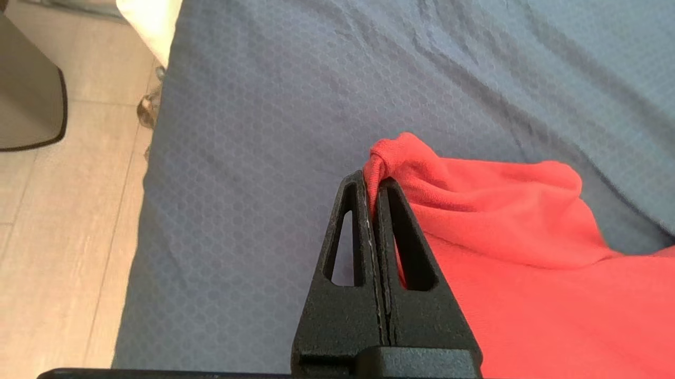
Query: Can you tell me which is farther away, the spot at pixel (436, 112) or the spot at pixel (107, 272)?
Result: spot at pixel (107, 272)
Query: Which one is more distant from the lens: the spot at pixel (36, 312) or the spot at pixel (618, 105)?
Result: spot at pixel (36, 312)
Query: Check whether the distance from the camera to the spot at pixel (567, 120) exceeds 500 mm.
Result: no
Query: Depth to the spot at pixel (271, 157), please. Answer in mm. No need to be exact.
Result: 208
Query: Let me know the depth of the spot at pixel (503, 290). Answer in mm. No need to be exact.
Result: 184
